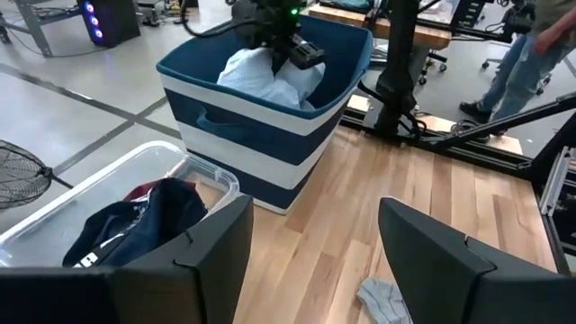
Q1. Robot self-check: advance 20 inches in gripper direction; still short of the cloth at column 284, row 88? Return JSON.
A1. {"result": false}

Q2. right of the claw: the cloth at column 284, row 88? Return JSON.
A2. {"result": false}

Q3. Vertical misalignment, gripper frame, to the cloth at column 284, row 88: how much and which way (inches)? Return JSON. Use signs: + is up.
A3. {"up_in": 0.4}

